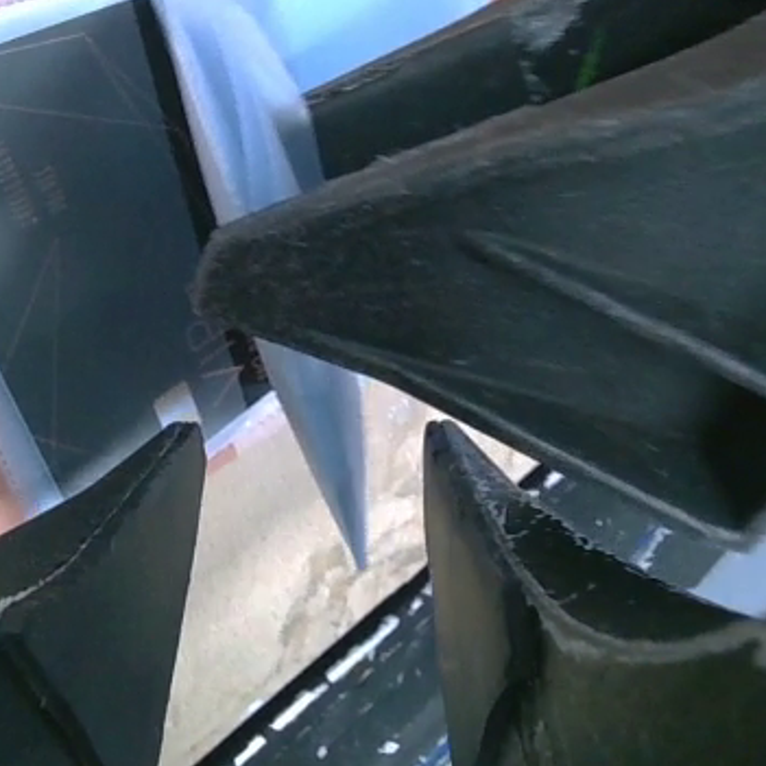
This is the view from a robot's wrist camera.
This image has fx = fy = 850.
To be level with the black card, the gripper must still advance 3.7 cm.
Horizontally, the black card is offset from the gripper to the left.
